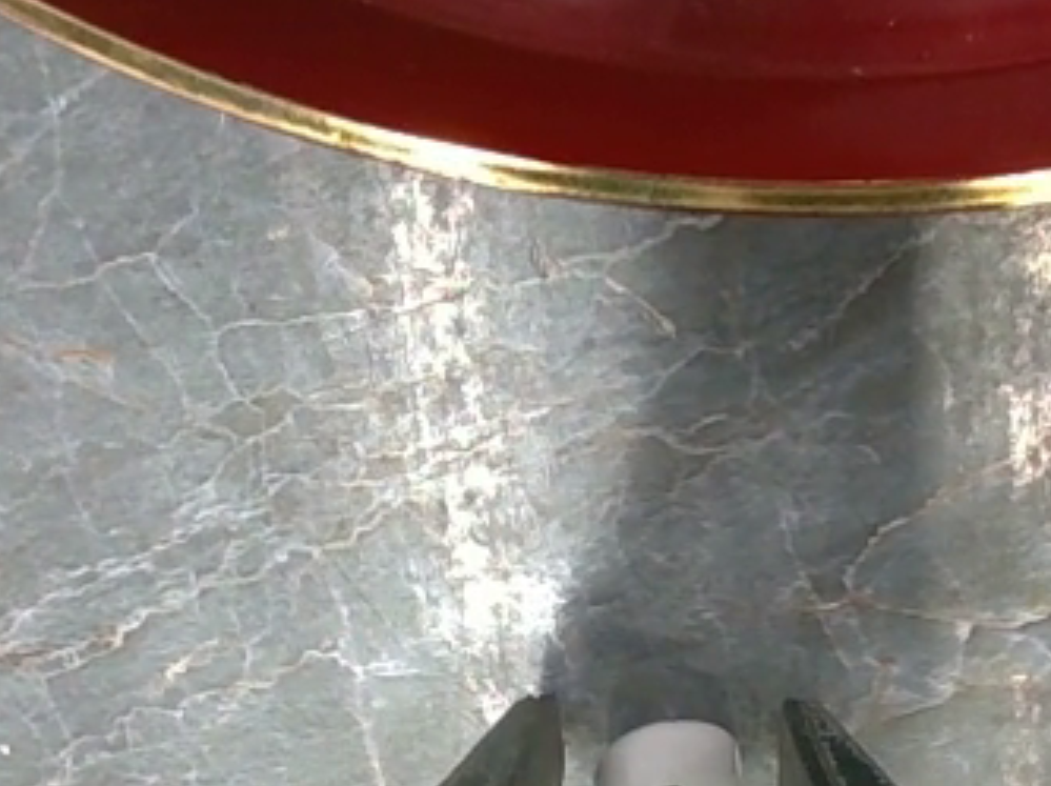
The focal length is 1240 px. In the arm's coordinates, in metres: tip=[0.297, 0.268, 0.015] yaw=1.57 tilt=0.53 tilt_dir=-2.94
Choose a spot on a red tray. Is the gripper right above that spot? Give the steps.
Red tray: at (743, 1)
Going straight down, the gripper lands at: (670, 724)
Gap right in the picture ~ 0.008 m
Gap up in the picture ~ 0.080 m
Picture right, in the arm's axes = (cos(yaw), sin(yaw)) = (cos(1.57), sin(1.57)) = (0.001, 1.000)
Picture up, in the arm's axes = (-sin(yaw), cos(yaw)) = (-1.000, 0.001)
Move = gap right * picture right + gap up * picture up = 0.008 * (0.001, 1.000) + 0.080 * (-1.000, 0.001) = (-0.080, 0.008) m
New position = tip + move = (0.297, 0.268) + (-0.080, 0.008) = (0.217, 0.276) m
Length of the move = sqrt((-0.080)**2 + 0.008**2) = 0.080 m
Lined up (within 0.02 m)? 0.080 >= 0.02, so no
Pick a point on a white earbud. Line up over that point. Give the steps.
White earbud: at (667, 781)
Going straight down, the gripper lands at: (670, 724)
Gap right in the picture ~ 0.000 m
Gap up in the picture ~ -0.006 m
Picture right, in the arm's axes = (cos(yaw), sin(yaw)) = (cos(1.57), sin(1.57)) = (0.001, 1.000)
Picture up, in the arm's axes = (-sin(yaw), cos(yaw)) = (-1.000, 0.001)
Move = gap right * picture right + gap up * picture up = 0.000 * (0.001, 1.000) + (-0.006) * (-1.000, 0.001) = (0.006, 0.000) m
New position = tip + move = (0.297, 0.268) + (0.006, 0.000) = (0.303, 0.268) m
Length of the move = sqrt(0.006**2 + 0.000**2) = 0.006 m
Lined up before moving (within 0.02 m)? 0.006 < 0.02, so yes
